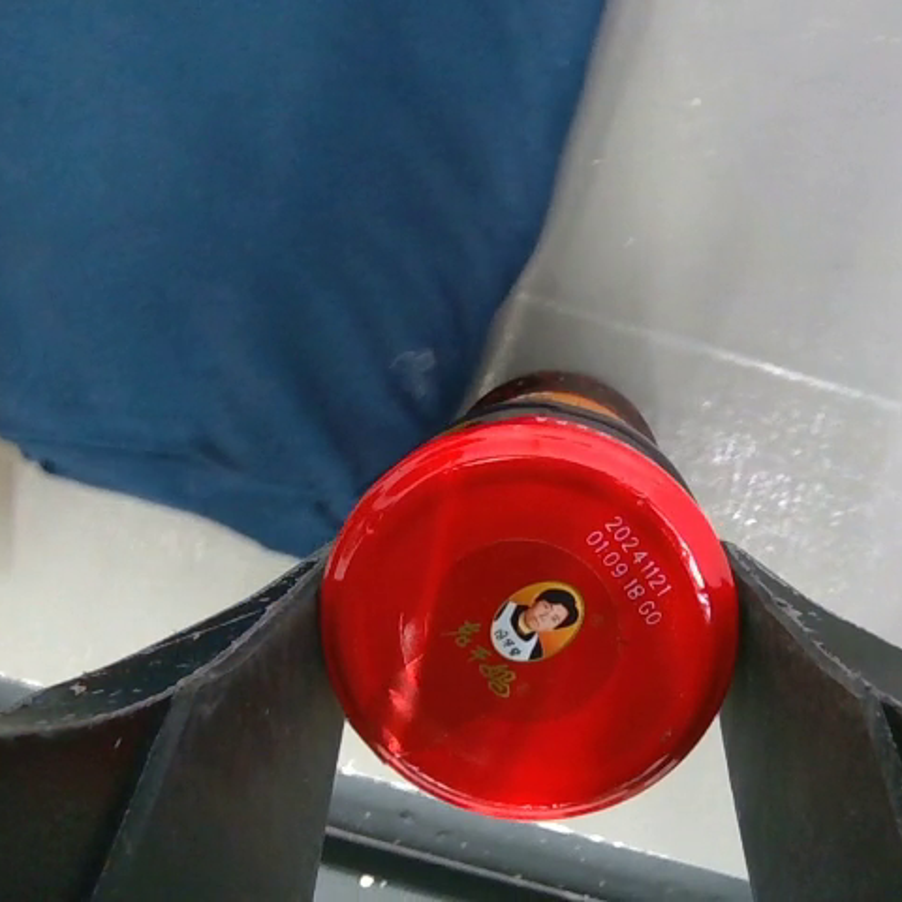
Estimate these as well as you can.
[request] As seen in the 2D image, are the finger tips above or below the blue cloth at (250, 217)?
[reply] Below
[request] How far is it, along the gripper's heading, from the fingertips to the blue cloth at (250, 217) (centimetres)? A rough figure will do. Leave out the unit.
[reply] 9
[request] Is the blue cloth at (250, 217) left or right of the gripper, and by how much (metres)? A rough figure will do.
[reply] left 0.07
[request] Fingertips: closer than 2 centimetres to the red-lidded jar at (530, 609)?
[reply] No
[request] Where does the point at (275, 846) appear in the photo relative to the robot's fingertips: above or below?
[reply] Below
